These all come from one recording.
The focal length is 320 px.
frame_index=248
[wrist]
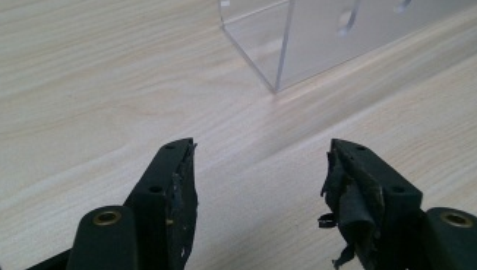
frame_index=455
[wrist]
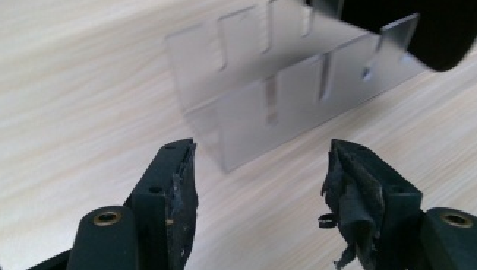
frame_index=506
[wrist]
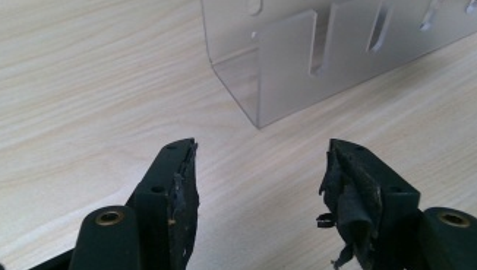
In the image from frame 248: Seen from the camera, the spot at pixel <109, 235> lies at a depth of 6.3 centimetres.
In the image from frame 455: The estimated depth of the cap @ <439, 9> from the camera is 18.3 centimetres.
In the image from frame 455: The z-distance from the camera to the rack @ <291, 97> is 19.1 centimetres.
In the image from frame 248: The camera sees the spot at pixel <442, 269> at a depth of 5.8 centimetres.
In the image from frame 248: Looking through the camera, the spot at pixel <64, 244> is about 13.8 centimetres away.
